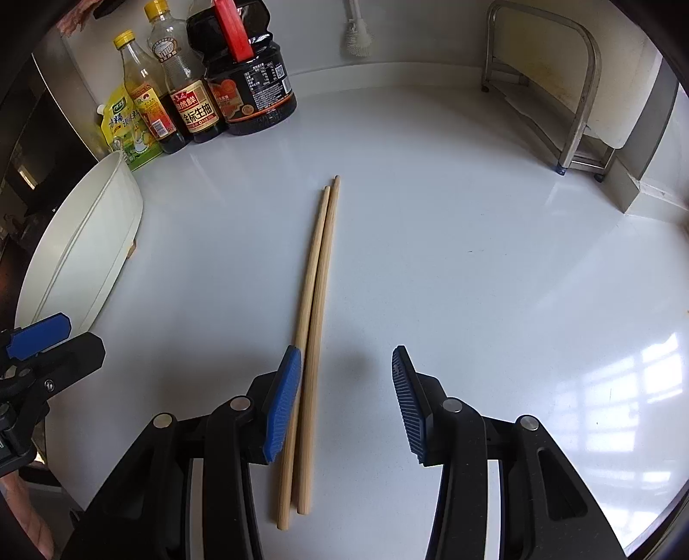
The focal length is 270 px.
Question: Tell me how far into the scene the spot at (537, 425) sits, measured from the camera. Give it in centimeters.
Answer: 6.0cm

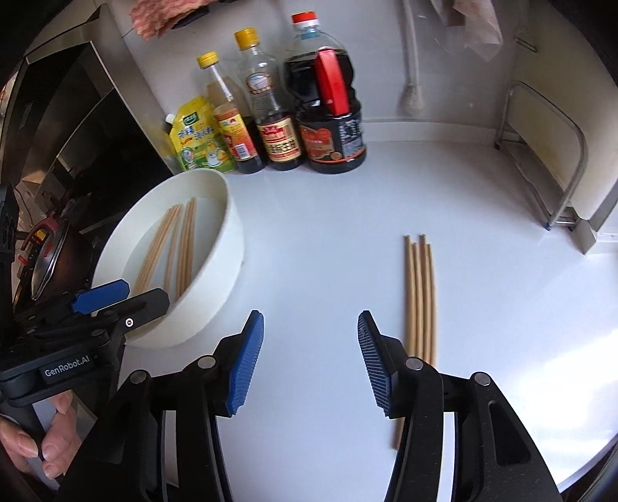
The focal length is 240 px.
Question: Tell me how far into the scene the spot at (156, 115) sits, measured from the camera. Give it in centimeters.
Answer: 33.4cm

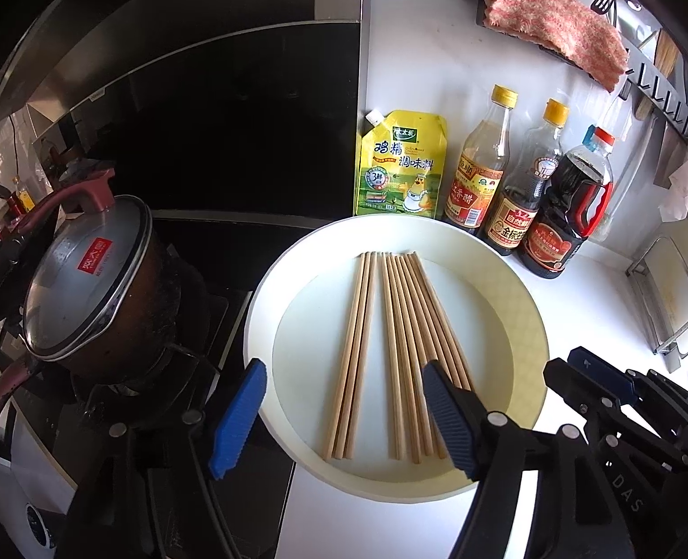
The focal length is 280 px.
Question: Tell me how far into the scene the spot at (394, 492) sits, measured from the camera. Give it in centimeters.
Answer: 15.1cm

